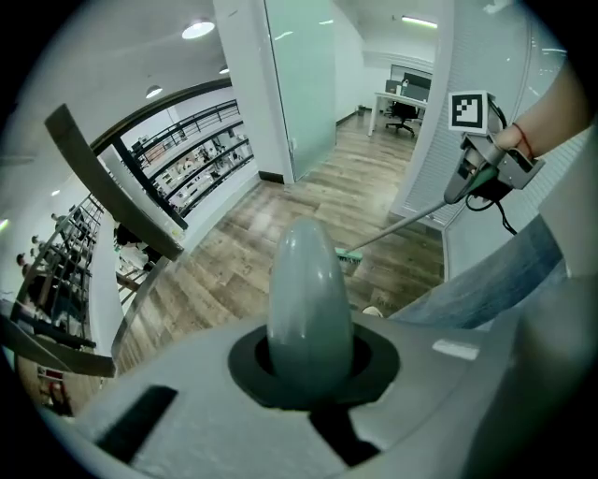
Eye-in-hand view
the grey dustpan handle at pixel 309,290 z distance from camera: 7.0 centimetres
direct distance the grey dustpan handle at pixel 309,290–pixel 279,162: 126.7 centimetres
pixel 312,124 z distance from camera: 109.4 centimetres
